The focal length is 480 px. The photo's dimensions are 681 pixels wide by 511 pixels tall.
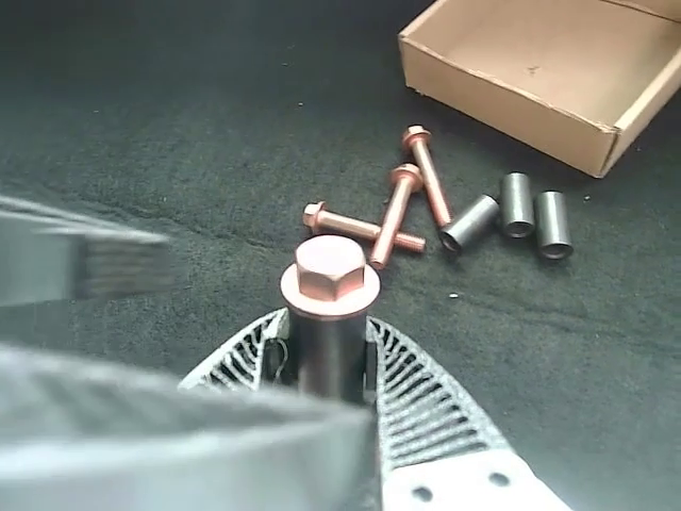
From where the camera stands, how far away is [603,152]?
0.27 m

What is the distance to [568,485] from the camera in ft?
0.69

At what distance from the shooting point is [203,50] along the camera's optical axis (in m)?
0.45

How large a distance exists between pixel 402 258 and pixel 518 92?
116mm

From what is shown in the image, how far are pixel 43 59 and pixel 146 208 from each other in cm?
26.2

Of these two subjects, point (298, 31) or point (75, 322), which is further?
point (298, 31)

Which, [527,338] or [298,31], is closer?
[527,338]

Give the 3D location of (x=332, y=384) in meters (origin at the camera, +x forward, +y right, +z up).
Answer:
(0.120, -0.001, -0.034)

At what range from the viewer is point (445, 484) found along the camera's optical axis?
7.5 cm

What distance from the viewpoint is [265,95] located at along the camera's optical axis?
0.39 metres

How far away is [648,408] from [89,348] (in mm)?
302

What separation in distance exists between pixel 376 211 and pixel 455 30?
0.16m

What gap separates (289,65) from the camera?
1.335 ft

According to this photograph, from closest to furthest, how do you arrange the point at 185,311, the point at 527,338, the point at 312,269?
the point at 312,269 < the point at 527,338 < the point at 185,311

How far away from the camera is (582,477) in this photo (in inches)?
8.34

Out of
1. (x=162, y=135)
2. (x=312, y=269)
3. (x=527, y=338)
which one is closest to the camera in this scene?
(x=312, y=269)

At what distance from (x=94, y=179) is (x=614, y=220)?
0.36 meters

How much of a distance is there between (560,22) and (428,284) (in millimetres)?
241

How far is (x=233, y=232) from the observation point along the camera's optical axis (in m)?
0.32

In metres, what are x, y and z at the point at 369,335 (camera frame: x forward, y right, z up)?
(0.123, 0.009, -0.022)

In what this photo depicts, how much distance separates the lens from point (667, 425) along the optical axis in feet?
0.71

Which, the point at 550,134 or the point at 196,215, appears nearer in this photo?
the point at 550,134

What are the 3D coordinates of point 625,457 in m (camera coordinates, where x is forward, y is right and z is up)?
(0.212, 0.127, -0.092)
